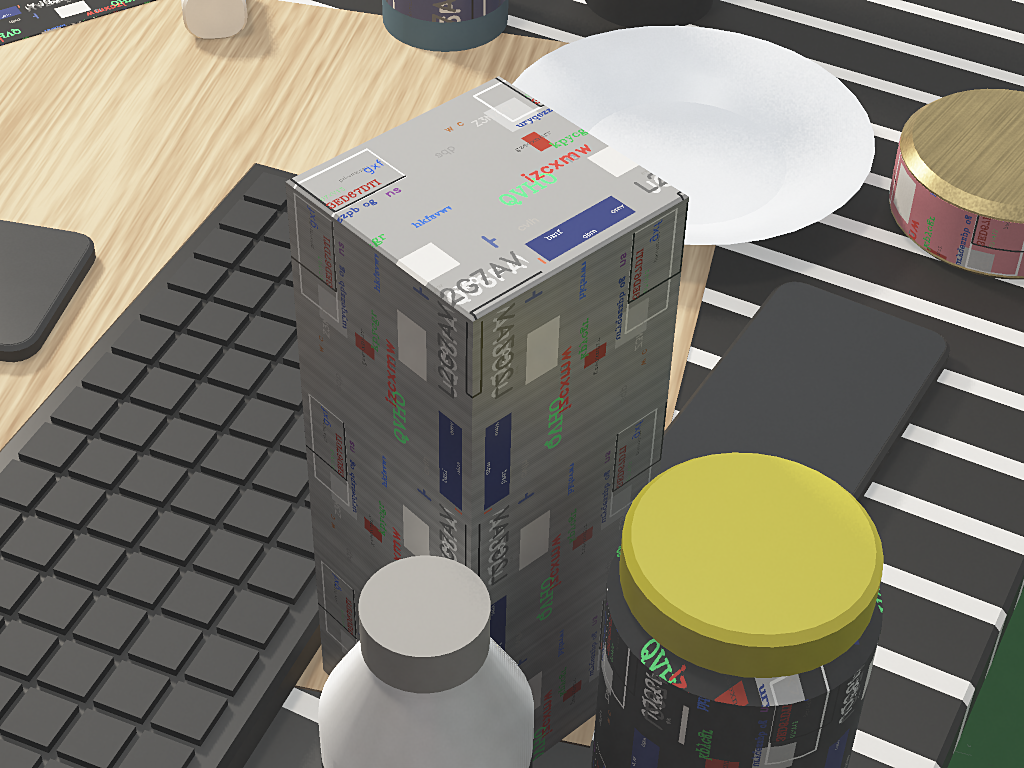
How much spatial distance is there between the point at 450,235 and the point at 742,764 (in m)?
0.142

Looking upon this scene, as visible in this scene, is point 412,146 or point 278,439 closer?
point 412,146

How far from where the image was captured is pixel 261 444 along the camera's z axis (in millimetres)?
616

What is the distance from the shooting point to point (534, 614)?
0.495 meters

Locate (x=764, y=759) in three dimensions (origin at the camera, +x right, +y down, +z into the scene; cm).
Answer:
(5.9, 8.8, 43.8)

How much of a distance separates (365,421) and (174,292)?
223mm

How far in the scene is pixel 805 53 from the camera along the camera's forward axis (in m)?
0.823

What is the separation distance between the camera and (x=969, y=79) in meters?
0.811

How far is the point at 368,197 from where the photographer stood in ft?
1.425

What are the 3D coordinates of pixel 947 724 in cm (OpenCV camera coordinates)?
(13.0, 10.2, 55.7)

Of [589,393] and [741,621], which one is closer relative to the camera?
[741,621]

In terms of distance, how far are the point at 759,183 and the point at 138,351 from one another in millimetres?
258

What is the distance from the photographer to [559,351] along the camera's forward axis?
435 mm

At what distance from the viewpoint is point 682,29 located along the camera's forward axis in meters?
0.796

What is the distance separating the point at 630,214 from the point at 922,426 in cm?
25.4

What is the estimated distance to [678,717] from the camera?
435 millimetres

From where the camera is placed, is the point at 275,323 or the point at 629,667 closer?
the point at 629,667
